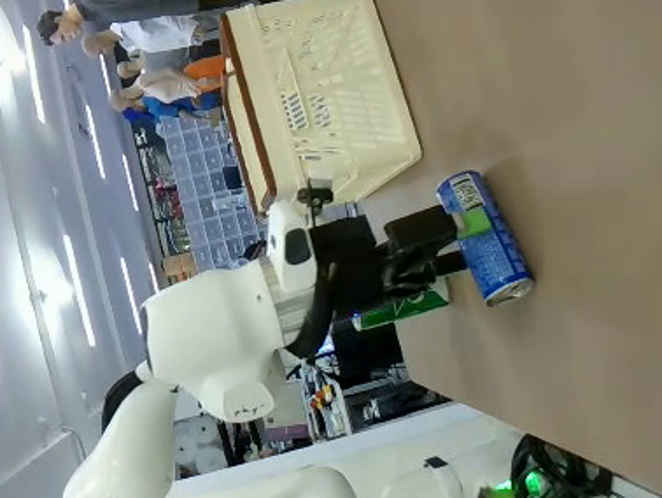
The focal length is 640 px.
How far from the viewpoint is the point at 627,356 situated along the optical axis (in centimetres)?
42.9

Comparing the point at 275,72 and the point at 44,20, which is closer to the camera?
the point at 275,72

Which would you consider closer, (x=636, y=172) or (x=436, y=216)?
(x=636, y=172)

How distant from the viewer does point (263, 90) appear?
753 mm

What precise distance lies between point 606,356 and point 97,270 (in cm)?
525.0

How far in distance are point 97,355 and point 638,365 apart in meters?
4.81

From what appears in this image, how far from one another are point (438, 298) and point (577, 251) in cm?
34.6

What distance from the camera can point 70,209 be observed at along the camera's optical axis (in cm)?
502.1

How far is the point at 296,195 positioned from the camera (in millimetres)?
583

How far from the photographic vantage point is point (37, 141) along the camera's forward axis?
15.173ft

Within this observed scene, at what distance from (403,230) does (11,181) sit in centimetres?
425.5

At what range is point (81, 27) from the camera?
330.5cm

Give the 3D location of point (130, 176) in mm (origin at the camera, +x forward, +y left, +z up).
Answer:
(5613, 1824, 690)

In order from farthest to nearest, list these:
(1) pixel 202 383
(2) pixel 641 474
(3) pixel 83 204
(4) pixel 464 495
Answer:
1. (3) pixel 83 204
2. (4) pixel 464 495
3. (1) pixel 202 383
4. (2) pixel 641 474

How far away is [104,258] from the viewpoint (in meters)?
5.33

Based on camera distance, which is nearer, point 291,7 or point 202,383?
point 202,383

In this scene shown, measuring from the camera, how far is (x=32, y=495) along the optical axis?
3113 millimetres

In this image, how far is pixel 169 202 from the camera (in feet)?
18.01

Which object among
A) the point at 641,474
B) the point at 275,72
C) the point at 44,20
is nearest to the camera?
the point at 641,474

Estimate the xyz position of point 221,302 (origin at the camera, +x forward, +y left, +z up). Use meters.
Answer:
(0.551, 0.096, -0.047)

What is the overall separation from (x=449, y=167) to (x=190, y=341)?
0.35 metres

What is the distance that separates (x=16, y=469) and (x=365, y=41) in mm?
3209

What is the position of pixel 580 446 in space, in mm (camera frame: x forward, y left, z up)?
(526, -229, -172)
